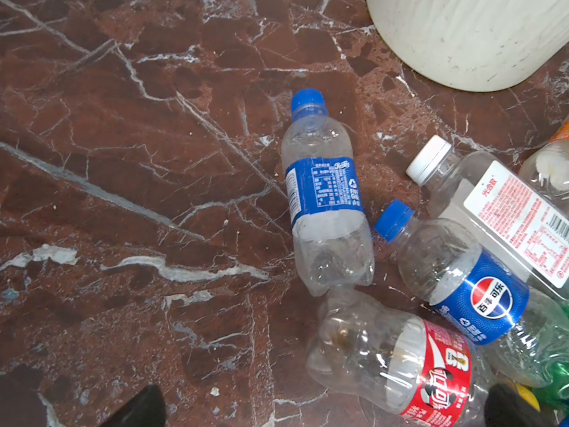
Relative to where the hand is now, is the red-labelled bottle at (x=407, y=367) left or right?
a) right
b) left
a

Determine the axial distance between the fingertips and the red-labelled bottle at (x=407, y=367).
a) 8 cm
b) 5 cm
a

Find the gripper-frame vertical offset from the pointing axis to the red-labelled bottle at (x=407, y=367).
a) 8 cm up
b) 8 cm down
b

